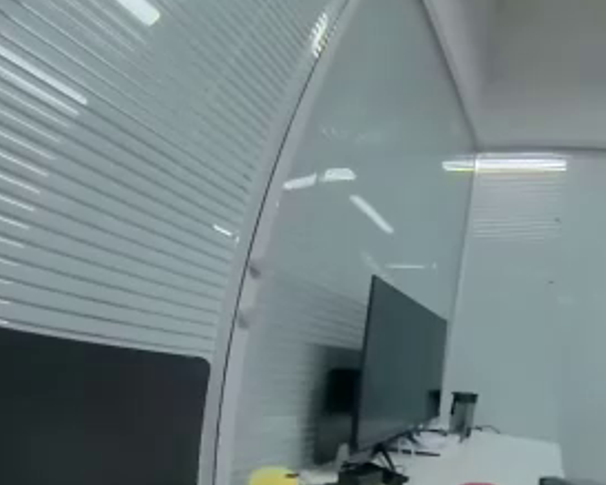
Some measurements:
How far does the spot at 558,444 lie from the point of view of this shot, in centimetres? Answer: roughly 100.5 centimetres
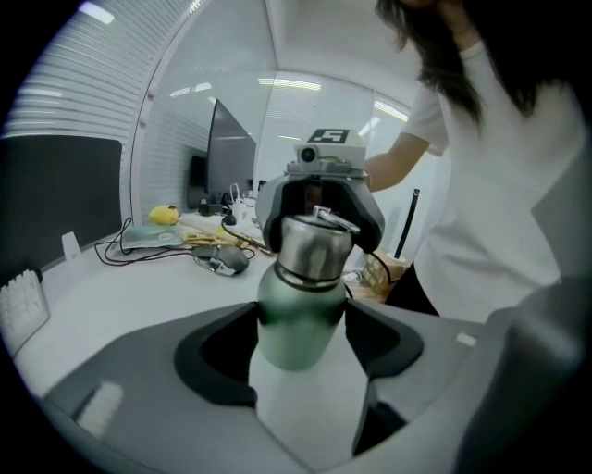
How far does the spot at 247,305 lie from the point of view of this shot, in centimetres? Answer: roughly 7.7 centimetres
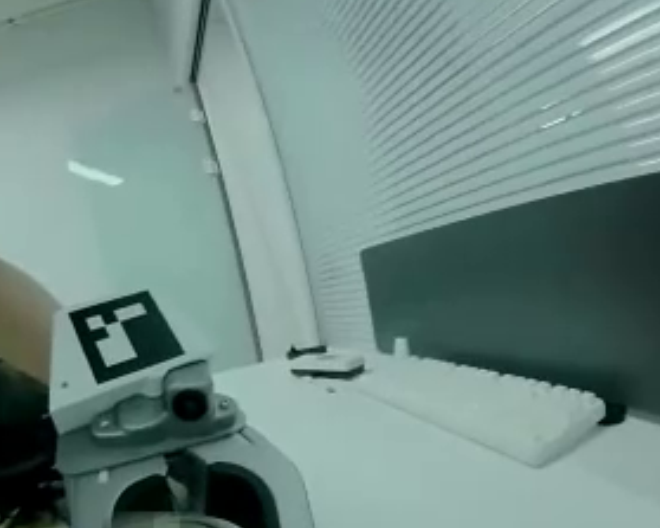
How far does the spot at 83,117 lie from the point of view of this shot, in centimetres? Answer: roughly 188.8 centimetres
